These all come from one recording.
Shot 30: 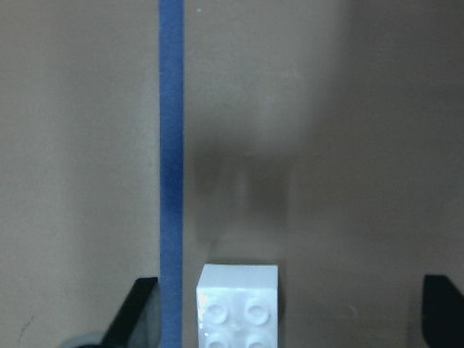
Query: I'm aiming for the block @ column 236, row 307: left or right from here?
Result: left
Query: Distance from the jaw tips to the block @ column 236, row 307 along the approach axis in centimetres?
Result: 1.1 cm
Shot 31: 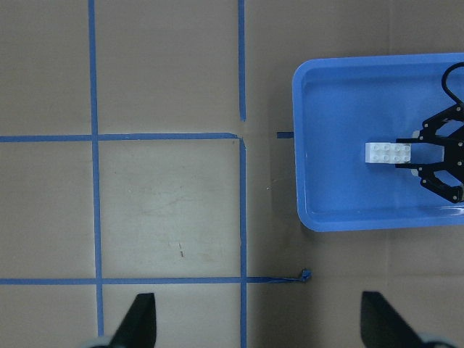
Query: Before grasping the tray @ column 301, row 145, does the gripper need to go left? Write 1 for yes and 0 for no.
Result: 0
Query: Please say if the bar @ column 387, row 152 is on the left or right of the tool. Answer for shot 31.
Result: right
